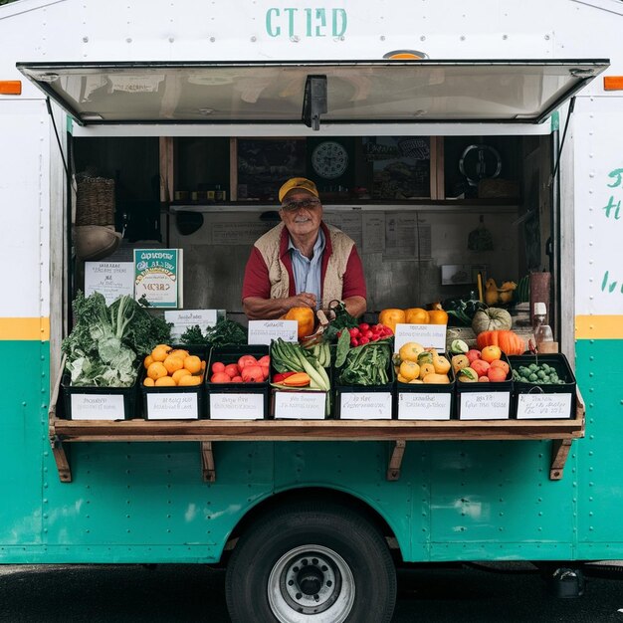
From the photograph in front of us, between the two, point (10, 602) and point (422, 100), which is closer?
point (422, 100)

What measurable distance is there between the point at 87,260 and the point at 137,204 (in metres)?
1.78

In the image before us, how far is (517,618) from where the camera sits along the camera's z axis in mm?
5598

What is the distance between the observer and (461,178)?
746 centimetres

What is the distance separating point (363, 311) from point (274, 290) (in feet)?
2.01

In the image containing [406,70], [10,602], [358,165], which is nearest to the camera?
[406,70]

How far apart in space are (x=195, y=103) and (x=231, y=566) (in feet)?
8.18

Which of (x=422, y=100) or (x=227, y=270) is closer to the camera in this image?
(x=422, y=100)

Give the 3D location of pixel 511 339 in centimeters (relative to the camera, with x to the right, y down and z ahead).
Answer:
(107, 15, 473)

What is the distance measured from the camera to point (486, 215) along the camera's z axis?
7609mm

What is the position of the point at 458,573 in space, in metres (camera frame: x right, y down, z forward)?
(1.12, 2.00, 6.71)

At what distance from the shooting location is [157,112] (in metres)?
4.95

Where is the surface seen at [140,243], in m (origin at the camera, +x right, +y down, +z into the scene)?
(-1.40, -0.56, 7.22)

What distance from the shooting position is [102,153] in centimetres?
682

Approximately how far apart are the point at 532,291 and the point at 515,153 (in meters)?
2.64

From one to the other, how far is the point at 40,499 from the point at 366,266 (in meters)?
3.97

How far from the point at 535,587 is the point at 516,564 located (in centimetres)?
32

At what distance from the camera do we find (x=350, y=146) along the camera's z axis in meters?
7.59

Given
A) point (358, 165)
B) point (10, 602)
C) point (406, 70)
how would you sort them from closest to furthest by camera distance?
point (406, 70) < point (10, 602) < point (358, 165)

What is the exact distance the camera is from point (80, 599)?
5.97 meters

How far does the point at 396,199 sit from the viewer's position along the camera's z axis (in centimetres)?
741

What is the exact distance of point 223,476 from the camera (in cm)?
461

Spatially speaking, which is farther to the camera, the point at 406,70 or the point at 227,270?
the point at 227,270
